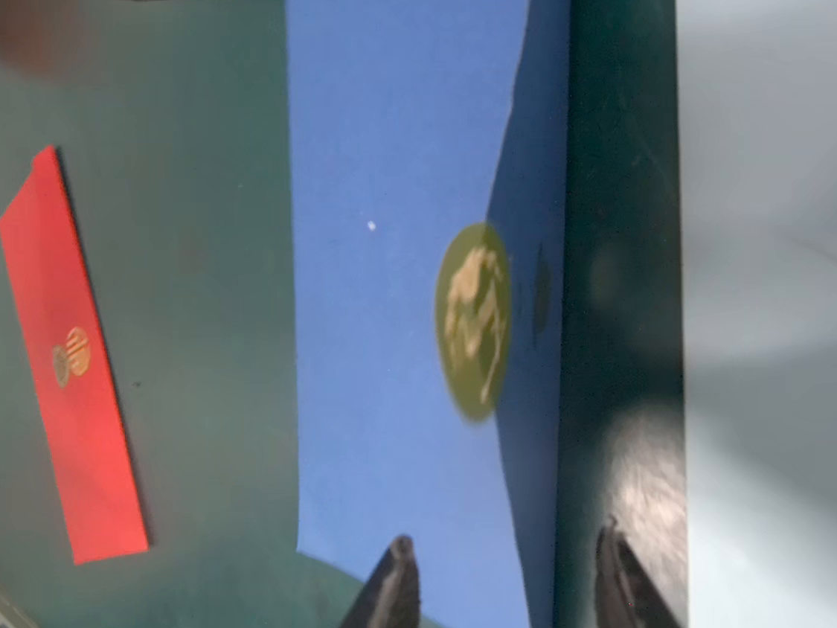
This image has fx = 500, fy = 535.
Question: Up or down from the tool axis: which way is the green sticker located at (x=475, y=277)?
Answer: up

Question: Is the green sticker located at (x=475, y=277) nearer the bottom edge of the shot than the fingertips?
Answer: no

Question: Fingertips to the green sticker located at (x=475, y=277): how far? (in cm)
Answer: 5.3

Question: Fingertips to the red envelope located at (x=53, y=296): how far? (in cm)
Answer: 34.8

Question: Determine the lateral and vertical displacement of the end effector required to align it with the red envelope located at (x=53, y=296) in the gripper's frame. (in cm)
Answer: 27.4 to the left and 5.6 down

